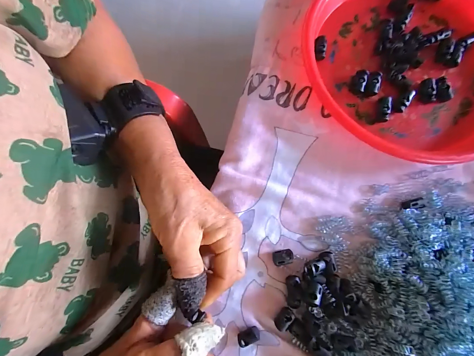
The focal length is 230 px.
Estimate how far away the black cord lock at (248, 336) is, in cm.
21.5
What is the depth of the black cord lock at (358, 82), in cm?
26.8
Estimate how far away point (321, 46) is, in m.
0.269
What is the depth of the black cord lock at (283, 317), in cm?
21.9
